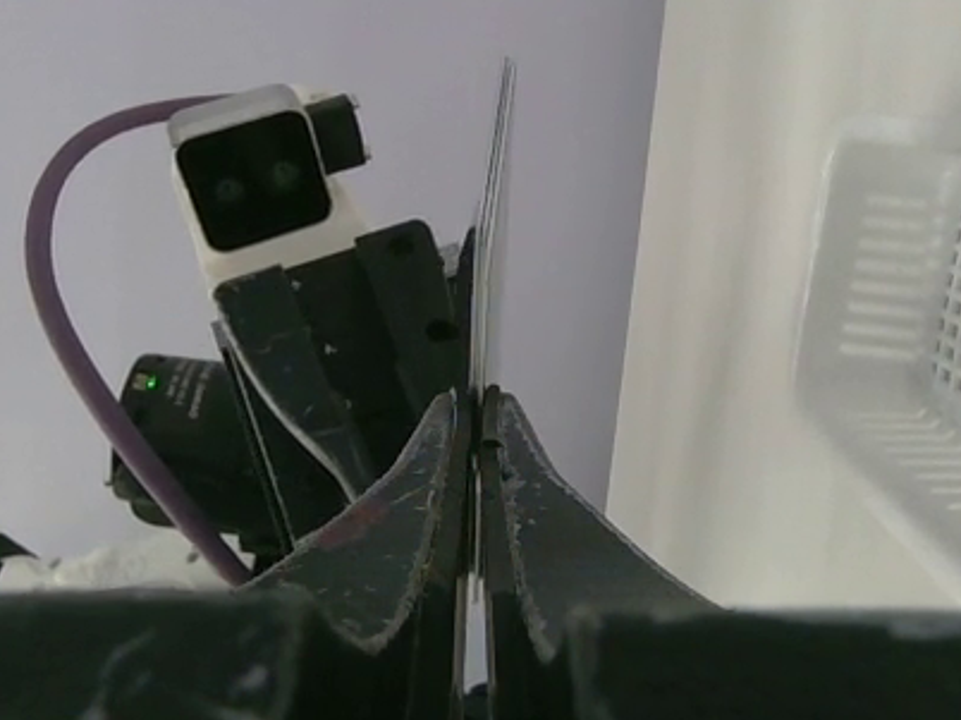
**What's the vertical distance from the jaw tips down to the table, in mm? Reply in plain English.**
The fingertips are 157 millimeters off the table.

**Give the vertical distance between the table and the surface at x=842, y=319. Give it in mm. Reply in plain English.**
The surface at x=842, y=319 is 27 millimeters above the table.

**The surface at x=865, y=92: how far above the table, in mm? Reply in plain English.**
Measured up from the table, the surface at x=865, y=92 is at 0 millimeters.

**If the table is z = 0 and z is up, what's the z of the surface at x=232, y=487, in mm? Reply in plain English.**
Measured up from the table, the surface at x=232, y=487 is at 231 millimeters.

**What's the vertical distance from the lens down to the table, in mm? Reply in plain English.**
The camera is 165 millimeters above the table.

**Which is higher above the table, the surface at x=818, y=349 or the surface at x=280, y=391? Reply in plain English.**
Of the surface at x=818, y=349 and the surface at x=280, y=391, the surface at x=280, y=391 is higher.

